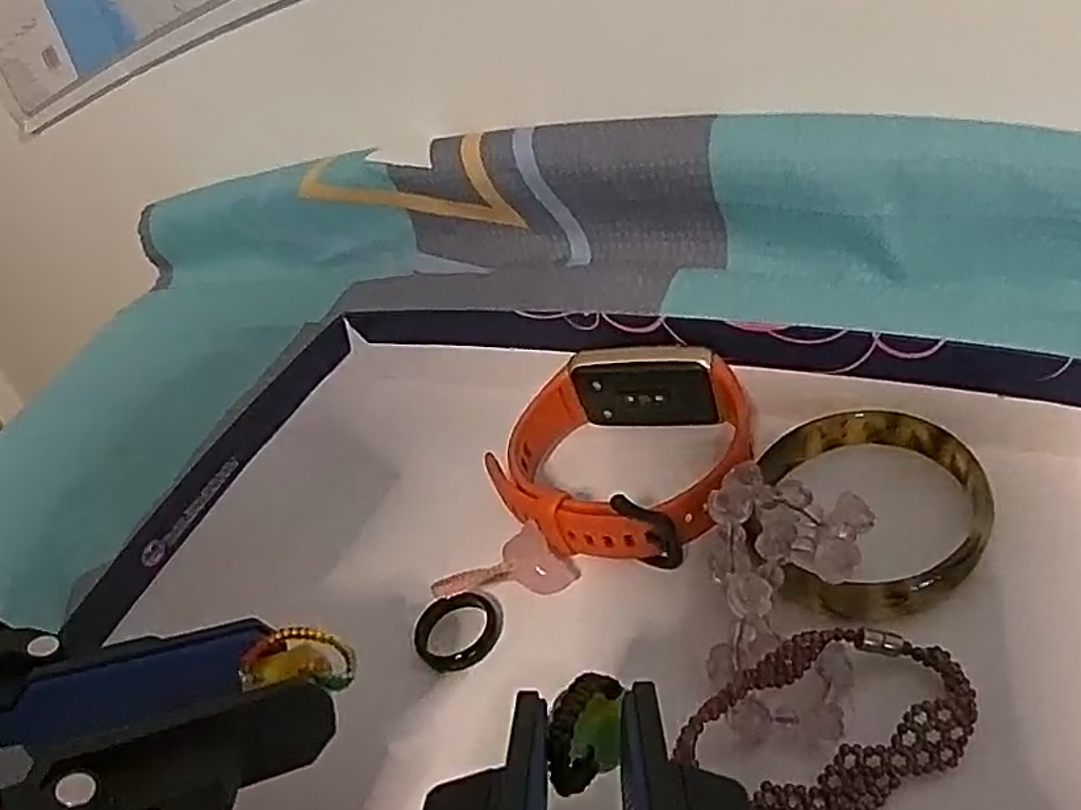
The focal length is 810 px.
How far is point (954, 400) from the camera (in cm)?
18.8
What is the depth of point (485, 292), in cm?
32.5
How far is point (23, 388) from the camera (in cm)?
113.1
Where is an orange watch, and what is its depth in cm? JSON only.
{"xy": [606, 387], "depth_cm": 22.6}
